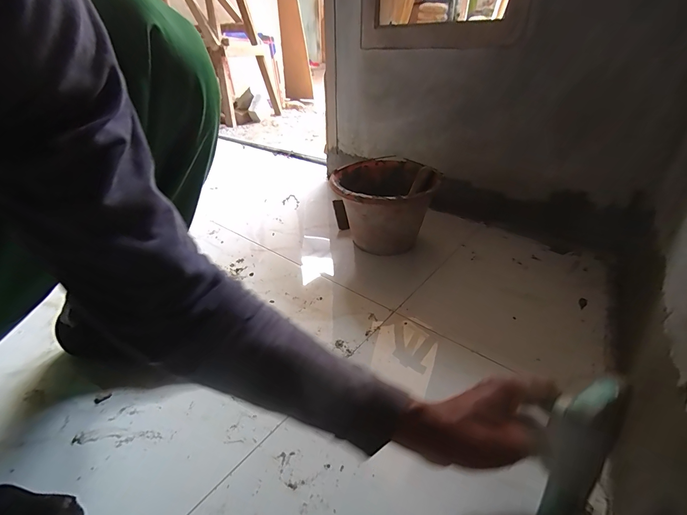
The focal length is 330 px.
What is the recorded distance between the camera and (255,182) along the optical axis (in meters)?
1.553

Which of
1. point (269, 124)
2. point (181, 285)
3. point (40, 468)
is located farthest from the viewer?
point (269, 124)

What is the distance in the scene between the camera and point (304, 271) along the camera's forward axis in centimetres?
71.4

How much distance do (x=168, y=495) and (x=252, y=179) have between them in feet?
4.570

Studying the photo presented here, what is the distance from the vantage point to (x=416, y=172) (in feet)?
2.672

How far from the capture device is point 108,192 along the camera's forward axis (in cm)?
20.9

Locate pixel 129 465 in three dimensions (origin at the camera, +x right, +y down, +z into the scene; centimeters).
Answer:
(-24.7, 24.1, 37.7)

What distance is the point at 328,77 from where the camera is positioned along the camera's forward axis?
1.042m

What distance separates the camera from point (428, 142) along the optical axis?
102.7cm

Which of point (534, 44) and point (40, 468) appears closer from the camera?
point (40, 468)

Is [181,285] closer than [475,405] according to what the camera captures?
Yes

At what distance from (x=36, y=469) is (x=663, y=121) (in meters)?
1.236

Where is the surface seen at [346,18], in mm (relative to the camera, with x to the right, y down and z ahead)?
(9, -668, 909)

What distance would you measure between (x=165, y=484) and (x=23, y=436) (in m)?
0.209

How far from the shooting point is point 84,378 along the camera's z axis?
1.596 ft

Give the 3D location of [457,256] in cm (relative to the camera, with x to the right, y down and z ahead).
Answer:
(27.6, -0.2, 78.7)

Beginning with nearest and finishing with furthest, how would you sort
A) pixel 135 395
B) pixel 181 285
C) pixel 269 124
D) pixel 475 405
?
pixel 181 285 < pixel 475 405 < pixel 135 395 < pixel 269 124

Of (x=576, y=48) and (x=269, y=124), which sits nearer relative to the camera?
(x=576, y=48)

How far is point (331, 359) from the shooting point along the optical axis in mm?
309

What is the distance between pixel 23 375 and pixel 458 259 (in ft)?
2.693

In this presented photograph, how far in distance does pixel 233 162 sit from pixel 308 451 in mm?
1505

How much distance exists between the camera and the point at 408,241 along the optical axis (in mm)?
749

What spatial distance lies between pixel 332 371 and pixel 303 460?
0.159 meters
